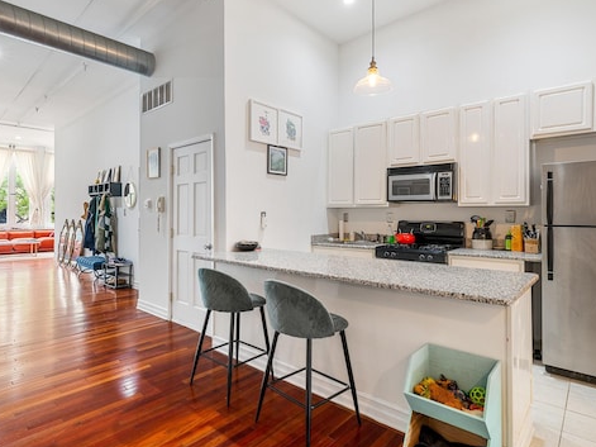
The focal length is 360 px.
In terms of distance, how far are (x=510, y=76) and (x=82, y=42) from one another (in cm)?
451

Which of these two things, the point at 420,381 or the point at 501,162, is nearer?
the point at 420,381

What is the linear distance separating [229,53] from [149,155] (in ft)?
5.74

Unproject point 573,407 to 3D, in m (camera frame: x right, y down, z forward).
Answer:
(1.83, 1.22, 2.48)

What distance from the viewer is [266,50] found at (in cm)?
388

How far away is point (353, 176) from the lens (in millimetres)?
4569

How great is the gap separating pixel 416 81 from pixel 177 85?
2.85m

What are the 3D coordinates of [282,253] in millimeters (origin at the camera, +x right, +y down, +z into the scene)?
(-146, 277, 3314)

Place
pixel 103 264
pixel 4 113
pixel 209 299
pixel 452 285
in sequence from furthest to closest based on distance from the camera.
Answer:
pixel 4 113
pixel 103 264
pixel 209 299
pixel 452 285

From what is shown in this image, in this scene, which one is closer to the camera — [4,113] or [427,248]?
[427,248]

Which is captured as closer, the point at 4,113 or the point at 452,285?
the point at 452,285

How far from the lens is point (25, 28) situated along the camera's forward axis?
333 centimetres

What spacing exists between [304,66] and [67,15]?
2.89m

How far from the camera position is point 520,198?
136 inches

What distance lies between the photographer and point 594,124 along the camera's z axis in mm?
3098

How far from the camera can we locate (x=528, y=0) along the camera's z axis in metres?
3.58

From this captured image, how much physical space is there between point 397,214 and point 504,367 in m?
2.89

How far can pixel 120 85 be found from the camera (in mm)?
6243

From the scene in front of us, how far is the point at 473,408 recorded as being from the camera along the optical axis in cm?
176

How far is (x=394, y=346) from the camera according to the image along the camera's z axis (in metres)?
2.15

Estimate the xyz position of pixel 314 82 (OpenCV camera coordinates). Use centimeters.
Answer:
(20, -180, 455)

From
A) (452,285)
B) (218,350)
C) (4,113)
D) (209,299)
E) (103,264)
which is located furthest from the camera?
(4,113)

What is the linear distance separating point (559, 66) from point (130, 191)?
6.05 meters
